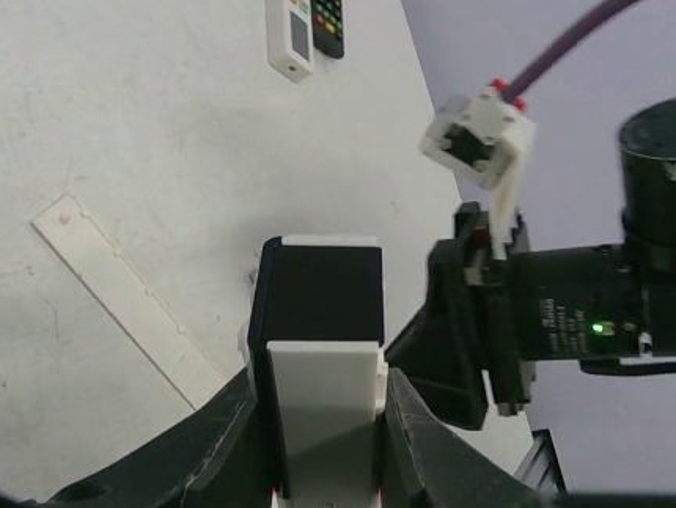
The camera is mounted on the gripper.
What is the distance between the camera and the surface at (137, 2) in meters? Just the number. 0.388
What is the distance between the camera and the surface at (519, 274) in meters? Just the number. 0.299
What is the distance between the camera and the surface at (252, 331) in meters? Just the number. 0.104
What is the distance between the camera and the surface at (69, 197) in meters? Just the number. 0.308
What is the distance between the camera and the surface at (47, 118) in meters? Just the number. 0.311
